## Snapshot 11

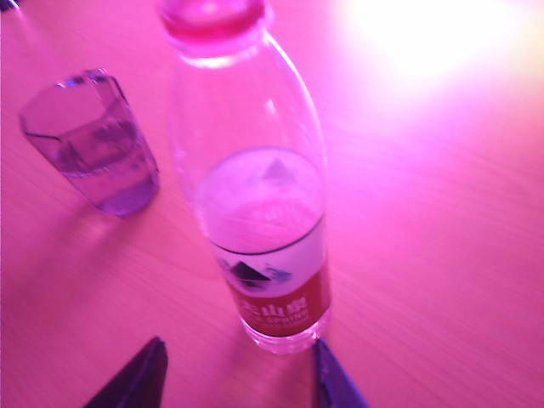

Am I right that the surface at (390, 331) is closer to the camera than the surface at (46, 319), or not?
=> yes
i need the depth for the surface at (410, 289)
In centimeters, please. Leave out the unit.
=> 27.6
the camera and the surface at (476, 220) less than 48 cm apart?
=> yes
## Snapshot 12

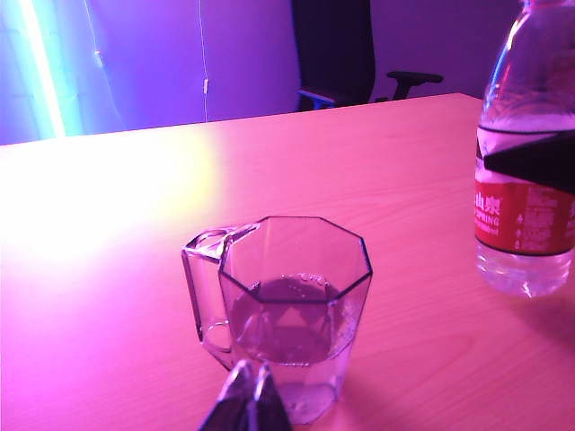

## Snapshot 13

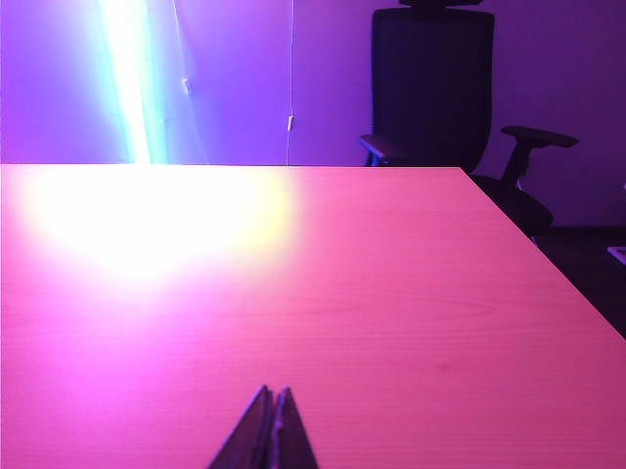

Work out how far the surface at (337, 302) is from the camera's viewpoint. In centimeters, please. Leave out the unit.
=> 39.5
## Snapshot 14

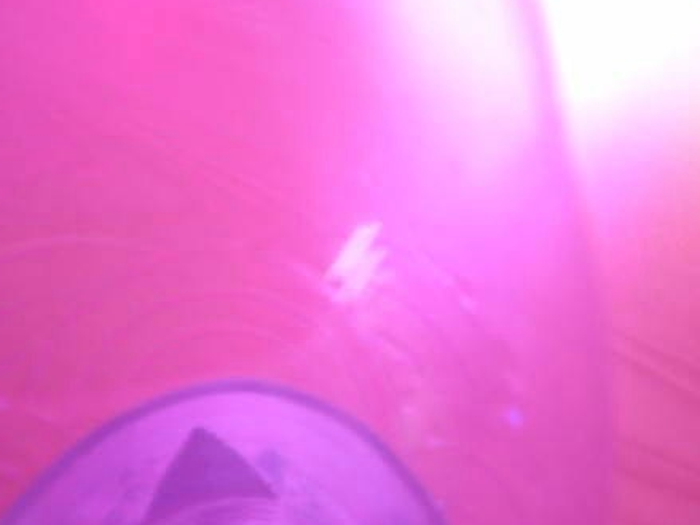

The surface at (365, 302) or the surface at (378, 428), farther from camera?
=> surface at (365, 302)
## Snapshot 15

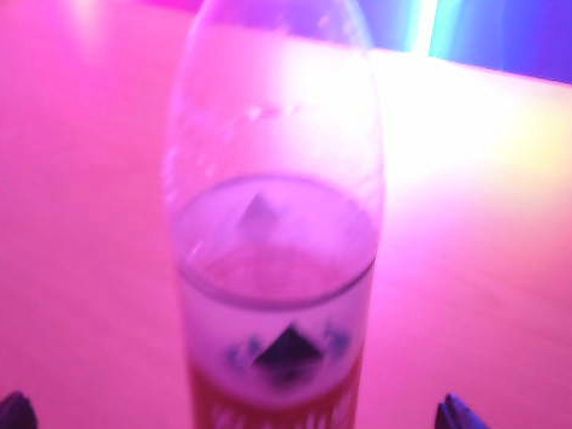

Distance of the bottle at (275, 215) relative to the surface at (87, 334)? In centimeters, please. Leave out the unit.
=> 21.2
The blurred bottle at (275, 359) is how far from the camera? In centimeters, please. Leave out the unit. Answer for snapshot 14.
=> 27.2
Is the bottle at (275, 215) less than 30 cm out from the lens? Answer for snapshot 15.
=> yes
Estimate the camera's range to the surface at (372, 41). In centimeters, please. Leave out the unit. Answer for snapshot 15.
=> 198.7
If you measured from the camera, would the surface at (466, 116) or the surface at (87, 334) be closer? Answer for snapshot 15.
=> surface at (87, 334)
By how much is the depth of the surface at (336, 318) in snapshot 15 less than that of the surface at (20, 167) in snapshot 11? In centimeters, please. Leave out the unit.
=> 27.8
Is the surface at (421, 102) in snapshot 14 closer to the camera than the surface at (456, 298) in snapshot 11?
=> no
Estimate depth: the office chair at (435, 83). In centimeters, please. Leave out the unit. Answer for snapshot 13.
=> 154.8
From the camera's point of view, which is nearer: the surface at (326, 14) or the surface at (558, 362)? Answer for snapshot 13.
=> surface at (558, 362)
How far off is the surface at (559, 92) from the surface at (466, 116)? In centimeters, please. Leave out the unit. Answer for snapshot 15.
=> 13.4
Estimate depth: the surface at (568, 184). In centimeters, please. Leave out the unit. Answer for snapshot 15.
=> 43.6
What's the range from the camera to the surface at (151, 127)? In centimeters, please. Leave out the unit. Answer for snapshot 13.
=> 190.6
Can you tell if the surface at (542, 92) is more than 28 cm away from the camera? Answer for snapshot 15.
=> yes
